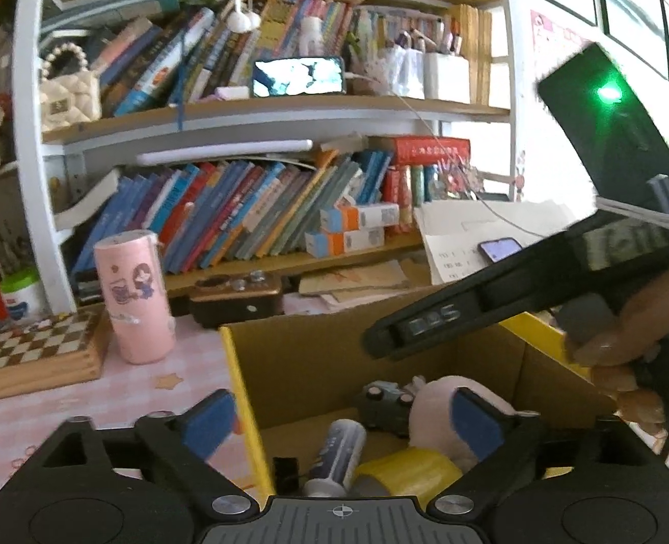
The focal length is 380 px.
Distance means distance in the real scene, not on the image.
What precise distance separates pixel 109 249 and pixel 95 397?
0.18 m

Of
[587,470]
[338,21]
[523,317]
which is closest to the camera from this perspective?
[587,470]

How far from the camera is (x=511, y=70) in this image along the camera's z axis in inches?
27.82

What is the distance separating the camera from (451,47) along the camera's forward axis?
66.1cm

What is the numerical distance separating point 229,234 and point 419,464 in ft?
1.87

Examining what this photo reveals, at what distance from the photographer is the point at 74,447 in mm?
73

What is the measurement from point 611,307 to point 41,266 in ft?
2.19

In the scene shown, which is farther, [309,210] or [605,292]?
[309,210]

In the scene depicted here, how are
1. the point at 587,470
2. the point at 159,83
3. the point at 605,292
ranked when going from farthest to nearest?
the point at 159,83, the point at 605,292, the point at 587,470

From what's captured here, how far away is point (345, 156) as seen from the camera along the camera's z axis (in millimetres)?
740

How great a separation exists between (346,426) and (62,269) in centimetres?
50.6

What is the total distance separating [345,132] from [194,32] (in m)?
0.40

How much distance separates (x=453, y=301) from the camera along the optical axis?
13.6cm

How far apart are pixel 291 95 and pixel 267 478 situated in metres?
0.58

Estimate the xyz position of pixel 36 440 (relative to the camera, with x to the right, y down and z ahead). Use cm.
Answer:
(-33.7, 17.9, 29.8)

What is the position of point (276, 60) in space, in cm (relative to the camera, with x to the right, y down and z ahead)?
(-10.0, -36.1, 57.5)

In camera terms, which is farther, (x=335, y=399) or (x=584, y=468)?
(x=335, y=399)

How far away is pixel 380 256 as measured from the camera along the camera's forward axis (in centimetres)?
73.6

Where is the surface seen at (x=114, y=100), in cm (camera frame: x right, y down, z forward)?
(-35.9, -28.7, 50.4)

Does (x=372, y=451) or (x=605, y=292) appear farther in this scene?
(x=372, y=451)

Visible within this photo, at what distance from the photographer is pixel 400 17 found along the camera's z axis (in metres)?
0.64

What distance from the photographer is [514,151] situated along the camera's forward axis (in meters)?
0.77

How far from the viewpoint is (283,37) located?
0.60 metres
